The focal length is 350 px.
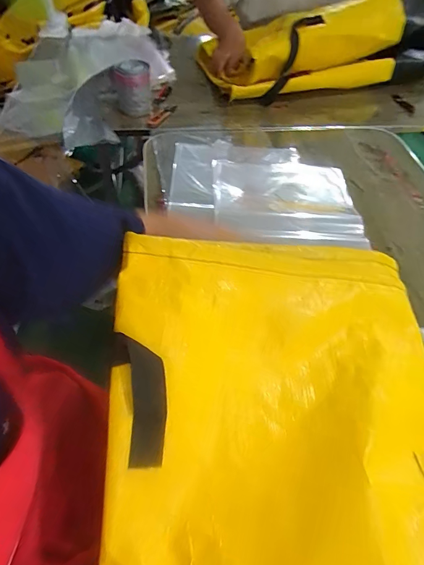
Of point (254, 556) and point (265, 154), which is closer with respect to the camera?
point (254, 556)

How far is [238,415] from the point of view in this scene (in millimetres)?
345

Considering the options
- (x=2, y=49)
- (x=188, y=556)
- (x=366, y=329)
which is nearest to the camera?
(x=188, y=556)

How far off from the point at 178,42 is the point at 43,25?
433mm

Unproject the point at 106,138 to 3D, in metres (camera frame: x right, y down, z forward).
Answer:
(-0.223, -0.304, 0.741)

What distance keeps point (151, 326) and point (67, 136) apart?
61.9cm

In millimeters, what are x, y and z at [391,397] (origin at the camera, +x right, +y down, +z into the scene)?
(188, 121, 370)

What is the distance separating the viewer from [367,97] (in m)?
0.964

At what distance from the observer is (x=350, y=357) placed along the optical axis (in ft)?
1.252

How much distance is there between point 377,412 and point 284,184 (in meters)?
0.469

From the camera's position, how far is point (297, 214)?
2.121 feet

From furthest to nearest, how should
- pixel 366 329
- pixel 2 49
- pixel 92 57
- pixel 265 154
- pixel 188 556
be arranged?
pixel 2 49 > pixel 92 57 > pixel 265 154 > pixel 366 329 > pixel 188 556

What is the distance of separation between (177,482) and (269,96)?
872 mm

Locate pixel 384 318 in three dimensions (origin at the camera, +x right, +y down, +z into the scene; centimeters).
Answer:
(20.0, 4.1, 40.9)

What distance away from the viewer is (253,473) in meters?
0.331

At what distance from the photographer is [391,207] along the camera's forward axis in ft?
2.220

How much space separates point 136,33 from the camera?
102.3 cm

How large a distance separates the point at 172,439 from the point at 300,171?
1.954 feet

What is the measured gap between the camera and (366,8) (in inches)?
34.07

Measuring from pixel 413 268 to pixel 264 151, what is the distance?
38.6cm

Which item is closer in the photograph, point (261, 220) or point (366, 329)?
point (366, 329)

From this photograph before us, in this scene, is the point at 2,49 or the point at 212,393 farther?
the point at 2,49

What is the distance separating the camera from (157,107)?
85.7 centimetres
